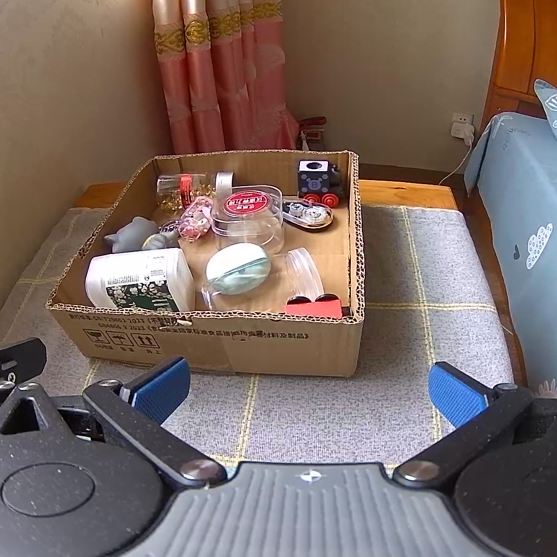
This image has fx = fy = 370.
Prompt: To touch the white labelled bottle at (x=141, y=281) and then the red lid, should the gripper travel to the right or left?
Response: right

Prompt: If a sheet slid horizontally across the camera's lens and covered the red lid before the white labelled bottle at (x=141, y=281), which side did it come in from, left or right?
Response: right

